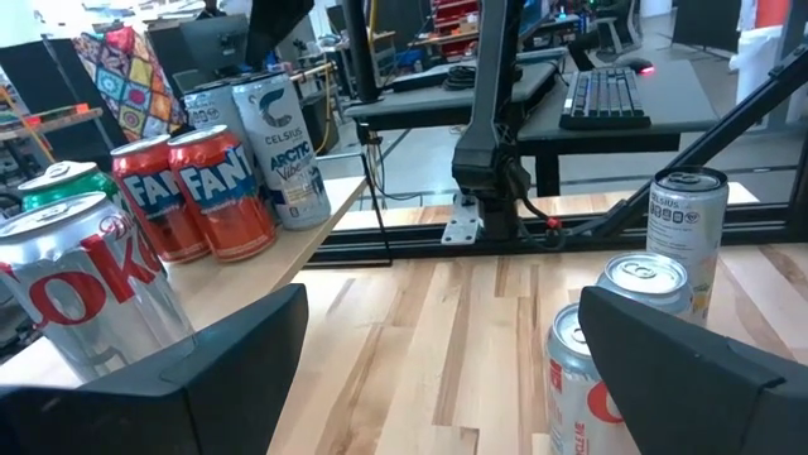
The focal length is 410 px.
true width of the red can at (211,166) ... 0.060 m
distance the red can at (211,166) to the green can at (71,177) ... 0.100 m
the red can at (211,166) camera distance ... 0.356 m
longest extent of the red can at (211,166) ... 0.123 m
